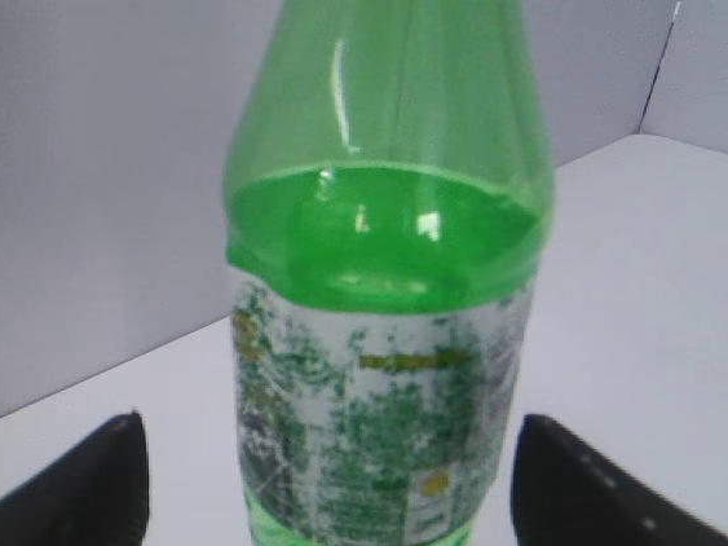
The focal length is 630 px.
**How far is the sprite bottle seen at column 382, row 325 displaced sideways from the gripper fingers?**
0.009 m right

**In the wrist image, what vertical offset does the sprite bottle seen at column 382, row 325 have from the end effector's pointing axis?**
0.030 m up

